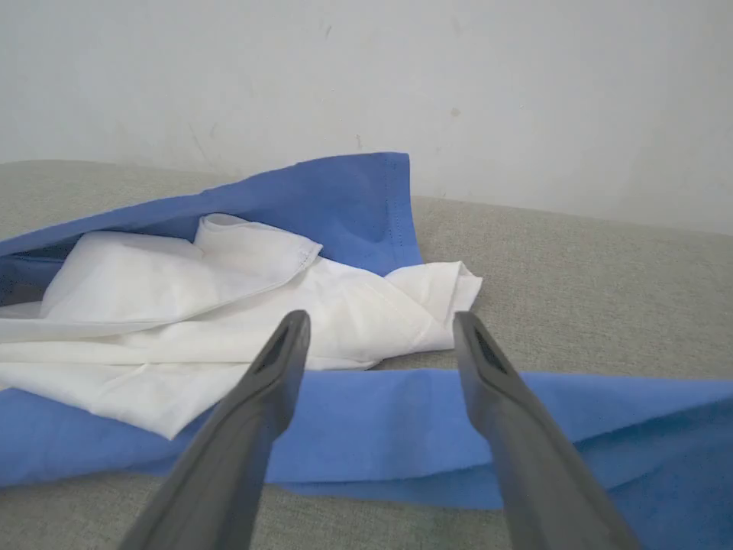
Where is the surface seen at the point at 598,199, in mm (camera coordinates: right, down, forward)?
(295, -96, 463)

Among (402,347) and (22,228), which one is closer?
(402,347)

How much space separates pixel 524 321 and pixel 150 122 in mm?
624

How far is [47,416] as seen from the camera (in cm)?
16.8

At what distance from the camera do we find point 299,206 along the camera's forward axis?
269mm

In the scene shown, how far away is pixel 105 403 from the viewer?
0.161 meters

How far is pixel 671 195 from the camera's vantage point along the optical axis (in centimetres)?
43.3

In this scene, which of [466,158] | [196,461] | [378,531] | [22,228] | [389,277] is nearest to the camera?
[196,461]

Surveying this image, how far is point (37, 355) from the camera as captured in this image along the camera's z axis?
184 millimetres

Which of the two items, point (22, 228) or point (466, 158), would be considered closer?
point (22, 228)

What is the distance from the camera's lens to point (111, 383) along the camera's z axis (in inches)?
6.68

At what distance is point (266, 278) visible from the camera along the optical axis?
242 millimetres

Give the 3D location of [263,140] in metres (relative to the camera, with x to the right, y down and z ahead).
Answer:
(-0.149, -0.196, 0.551)

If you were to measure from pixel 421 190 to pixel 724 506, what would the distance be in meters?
0.447

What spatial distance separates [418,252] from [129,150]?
602 millimetres

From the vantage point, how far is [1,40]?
56.7 cm

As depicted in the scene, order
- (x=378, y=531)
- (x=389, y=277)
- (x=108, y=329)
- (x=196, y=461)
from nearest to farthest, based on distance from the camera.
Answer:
1. (x=196, y=461)
2. (x=378, y=531)
3. (x=108, y=329)
4. (x=389, y=277)

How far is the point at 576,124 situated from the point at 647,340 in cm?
30.0

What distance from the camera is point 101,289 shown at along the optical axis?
20.8 cm

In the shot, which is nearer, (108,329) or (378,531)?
(378,531)

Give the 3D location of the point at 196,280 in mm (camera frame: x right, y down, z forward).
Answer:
(-98, 3, 220)

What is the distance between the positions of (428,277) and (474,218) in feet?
0.451

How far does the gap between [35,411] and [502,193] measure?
0.493m
